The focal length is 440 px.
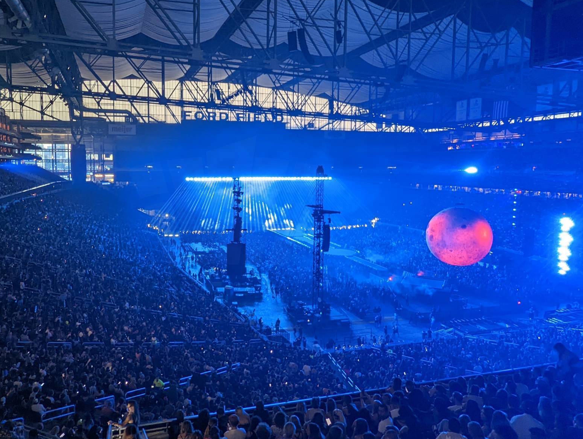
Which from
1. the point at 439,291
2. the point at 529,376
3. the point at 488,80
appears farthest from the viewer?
the point at 439,291

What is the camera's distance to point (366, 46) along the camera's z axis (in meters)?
17.1

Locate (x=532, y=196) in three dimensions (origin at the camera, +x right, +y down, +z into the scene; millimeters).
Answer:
(11690, -1205, 23906)

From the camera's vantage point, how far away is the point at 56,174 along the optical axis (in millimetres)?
38916

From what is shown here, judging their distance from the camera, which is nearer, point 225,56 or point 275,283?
point 225,56

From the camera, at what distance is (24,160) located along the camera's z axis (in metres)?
37.5

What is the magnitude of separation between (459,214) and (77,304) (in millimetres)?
11824

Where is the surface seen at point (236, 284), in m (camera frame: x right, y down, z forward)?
(-2.56, 2.92, 20.15)

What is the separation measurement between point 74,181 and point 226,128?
16.6 meters

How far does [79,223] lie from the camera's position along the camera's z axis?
23249mm

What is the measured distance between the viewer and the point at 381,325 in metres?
18.4

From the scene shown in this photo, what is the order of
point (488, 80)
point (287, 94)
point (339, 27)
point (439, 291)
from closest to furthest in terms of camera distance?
1. point (339, 27)
2. point (488, 80)
3. point (439, 291)
4. point (287, 94)

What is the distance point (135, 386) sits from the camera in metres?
8.19

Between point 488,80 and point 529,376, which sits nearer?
point 529,376

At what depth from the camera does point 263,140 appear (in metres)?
18.7

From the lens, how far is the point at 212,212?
34.6 metres

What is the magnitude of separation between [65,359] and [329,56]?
49.3 feet

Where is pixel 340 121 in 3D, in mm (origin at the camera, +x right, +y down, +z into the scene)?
(3120, -6610, 30273)

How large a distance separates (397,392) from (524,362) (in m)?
8.91

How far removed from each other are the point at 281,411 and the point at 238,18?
1254 cm

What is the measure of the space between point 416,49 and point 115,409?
1777 centimetres

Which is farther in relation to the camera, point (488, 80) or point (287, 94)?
point (287, 94)

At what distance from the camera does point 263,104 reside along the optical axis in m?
29.9
